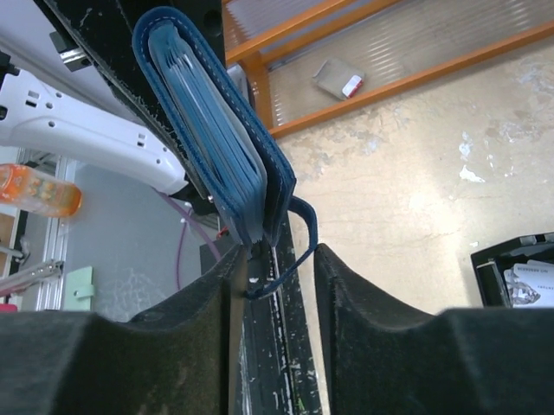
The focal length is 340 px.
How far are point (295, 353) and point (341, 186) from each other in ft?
0.787

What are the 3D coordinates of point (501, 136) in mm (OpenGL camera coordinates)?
(270, 94, -414)

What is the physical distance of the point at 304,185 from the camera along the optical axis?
0.525 m

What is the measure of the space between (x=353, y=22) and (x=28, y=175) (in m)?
0.689

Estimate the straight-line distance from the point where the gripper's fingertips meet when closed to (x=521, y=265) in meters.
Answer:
0.317

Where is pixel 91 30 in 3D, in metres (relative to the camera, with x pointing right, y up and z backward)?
(-0.067, 0.063, -0.117)

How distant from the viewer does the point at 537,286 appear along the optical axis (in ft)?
1.093

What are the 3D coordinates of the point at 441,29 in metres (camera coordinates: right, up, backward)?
(0.233, 0.269, -0.495)

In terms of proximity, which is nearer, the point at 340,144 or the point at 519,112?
the point at 519,112

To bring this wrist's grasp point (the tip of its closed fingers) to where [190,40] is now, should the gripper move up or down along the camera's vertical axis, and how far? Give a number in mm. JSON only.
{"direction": "up", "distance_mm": 73}

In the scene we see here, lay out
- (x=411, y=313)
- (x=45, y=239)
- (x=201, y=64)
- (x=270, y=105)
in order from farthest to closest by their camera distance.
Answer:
(x=45, y=239), (x=270, y=105), (x=201, y=64), (x=411, y=313)

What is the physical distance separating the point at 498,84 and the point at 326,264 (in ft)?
1.488

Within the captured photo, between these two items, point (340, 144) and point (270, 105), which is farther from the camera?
point (270, 105)

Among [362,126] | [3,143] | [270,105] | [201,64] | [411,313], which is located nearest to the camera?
[411,313]

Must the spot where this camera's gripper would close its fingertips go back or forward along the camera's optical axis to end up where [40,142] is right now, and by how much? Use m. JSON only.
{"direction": "forward", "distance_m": 0.178}

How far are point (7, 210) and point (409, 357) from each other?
3.129 metres

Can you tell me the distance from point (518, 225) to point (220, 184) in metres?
0.387

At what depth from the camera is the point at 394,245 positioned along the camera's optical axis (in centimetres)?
43.4

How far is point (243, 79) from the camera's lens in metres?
0.659

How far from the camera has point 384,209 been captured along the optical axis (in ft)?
1.491

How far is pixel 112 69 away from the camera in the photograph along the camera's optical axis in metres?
0.127

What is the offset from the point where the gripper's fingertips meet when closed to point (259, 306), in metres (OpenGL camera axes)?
(-0.033, -0.121, -0.343)

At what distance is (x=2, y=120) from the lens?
0.973 ft

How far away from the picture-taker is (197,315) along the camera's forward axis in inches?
2.89

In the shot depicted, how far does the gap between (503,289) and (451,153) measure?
0.183 meters

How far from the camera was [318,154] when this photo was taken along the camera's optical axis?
20.85 inches

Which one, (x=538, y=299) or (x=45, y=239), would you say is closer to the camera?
(x=538, y=299)
